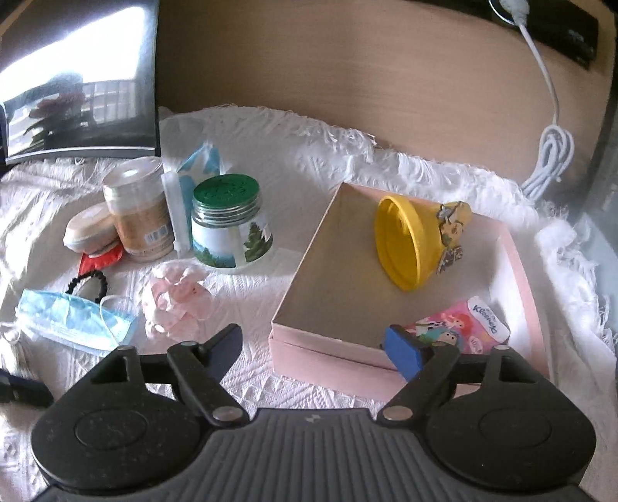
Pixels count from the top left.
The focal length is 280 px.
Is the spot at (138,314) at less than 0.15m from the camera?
no

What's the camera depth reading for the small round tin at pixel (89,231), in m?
roughly 0.265m

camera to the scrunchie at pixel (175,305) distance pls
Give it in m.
roughly 0.199m

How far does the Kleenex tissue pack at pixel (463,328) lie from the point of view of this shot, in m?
roughly 0.209m

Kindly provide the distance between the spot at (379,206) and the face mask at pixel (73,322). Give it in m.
roughly 0.341m

